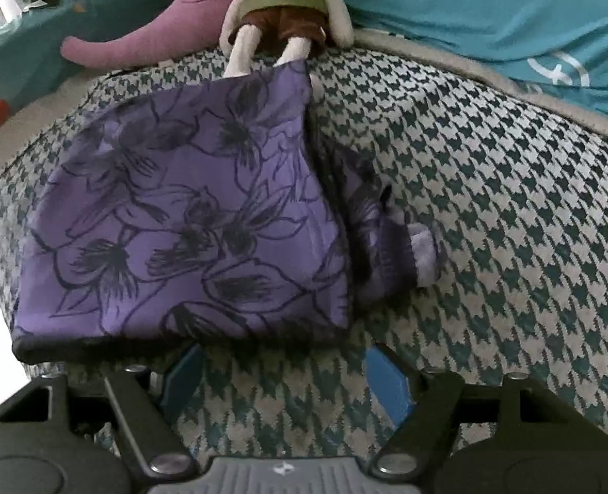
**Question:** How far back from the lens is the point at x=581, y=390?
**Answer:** 18.1 centimetres from the camera.

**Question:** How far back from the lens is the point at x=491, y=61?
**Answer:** 37.4 centimetres from the camera.

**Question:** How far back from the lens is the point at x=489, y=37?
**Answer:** 36.1 centimetres from the camera.

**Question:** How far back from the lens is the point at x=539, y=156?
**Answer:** 29.0 centimetres from the camera.

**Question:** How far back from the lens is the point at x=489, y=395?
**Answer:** 8.3 centimetres from the camera.

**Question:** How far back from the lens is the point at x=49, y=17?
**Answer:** 39.8 centimetres from the camera.

